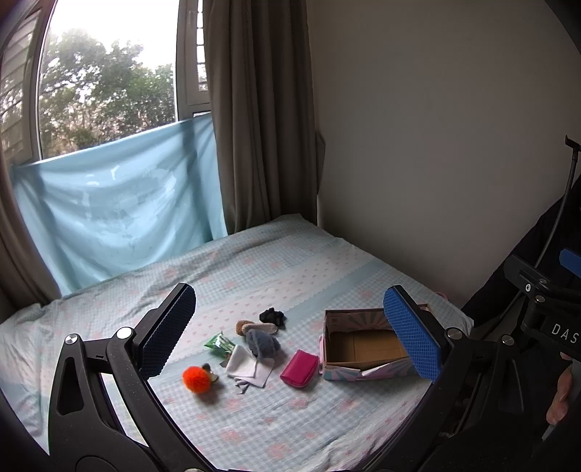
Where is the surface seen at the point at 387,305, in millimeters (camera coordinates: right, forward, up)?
(54, 112, -46)

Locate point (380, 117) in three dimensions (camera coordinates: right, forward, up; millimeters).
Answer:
(389, 848, 461)

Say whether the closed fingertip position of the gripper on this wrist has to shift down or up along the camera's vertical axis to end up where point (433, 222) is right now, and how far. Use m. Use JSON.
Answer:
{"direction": "up", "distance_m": 0.039}

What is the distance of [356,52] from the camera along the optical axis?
2.597 ft

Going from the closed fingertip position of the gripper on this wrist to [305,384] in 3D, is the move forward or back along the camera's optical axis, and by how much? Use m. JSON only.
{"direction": "forward", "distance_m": 0.331}

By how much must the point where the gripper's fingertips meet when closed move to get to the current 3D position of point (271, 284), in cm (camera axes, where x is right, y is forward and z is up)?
(-7.6, 70.3, -20.1)

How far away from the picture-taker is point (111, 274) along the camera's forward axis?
96.7 cm

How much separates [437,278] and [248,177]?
3.353ft

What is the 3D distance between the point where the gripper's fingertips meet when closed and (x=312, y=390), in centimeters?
51.7

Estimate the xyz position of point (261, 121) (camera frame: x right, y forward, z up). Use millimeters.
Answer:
(-149, 1068, 522)

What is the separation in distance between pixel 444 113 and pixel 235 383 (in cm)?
110.3

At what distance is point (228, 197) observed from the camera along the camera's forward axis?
1.126 m

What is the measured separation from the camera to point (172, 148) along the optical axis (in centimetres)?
101.2

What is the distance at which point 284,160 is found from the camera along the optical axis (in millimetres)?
1246

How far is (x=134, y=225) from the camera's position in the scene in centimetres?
100.6

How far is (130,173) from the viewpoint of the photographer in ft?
2.993

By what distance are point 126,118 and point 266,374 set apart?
1.256m

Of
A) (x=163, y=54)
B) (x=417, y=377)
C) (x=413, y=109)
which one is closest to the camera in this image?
(x=417, y=377)

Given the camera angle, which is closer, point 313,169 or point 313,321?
point 313,321

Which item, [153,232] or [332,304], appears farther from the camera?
[153,232]

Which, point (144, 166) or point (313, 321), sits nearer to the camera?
point (313, 321)

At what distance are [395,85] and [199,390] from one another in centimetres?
123.1

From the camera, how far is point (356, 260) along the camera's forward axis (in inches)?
36.79

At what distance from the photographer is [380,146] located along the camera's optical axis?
2.956ft

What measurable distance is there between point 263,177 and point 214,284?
2.070 feet

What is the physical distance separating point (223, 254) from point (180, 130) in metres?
0.686

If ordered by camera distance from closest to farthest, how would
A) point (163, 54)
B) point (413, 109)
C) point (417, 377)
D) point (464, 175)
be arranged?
point (417, 377)
point (464, 175)
point (413, 109)
point (163, 54)
